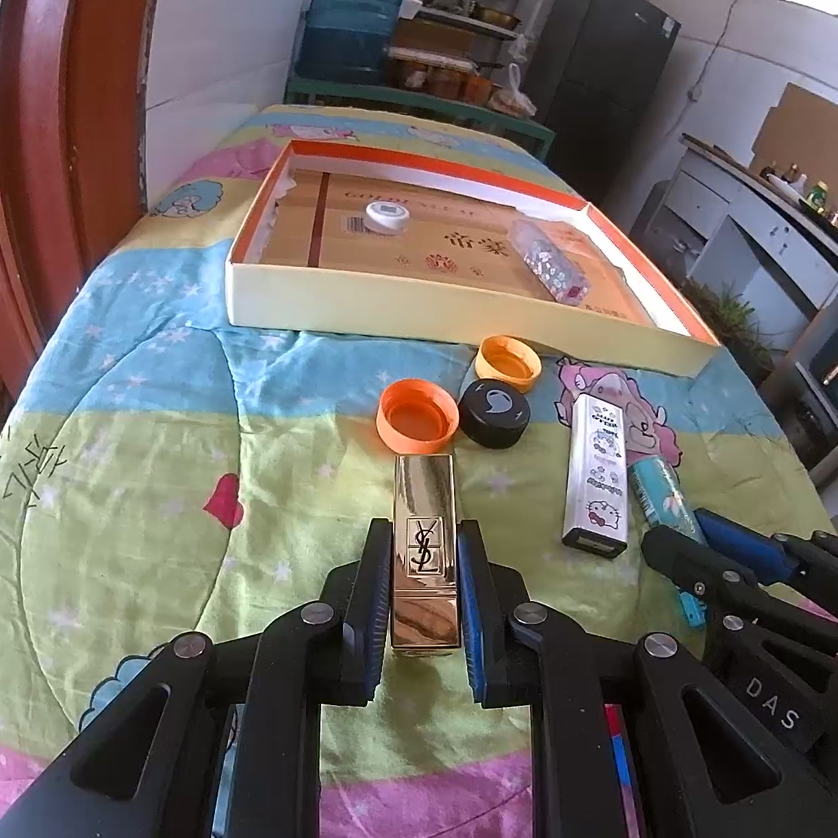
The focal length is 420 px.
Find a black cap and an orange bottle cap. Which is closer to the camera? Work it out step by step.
Black cap: at (494, 414), depth ~ 16.7 cm
Orange bottle cap: at (505, 359), depth ~ 20.1 cm
Depths: 16.7 < 20.1
Answer: black cap
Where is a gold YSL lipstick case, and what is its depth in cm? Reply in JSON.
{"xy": [426, 581], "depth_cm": 10.6}
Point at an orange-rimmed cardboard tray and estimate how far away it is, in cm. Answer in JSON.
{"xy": [315, 238], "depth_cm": 23.6}
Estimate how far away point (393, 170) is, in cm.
32.6
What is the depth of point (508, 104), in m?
1.000
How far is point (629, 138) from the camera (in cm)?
181.1
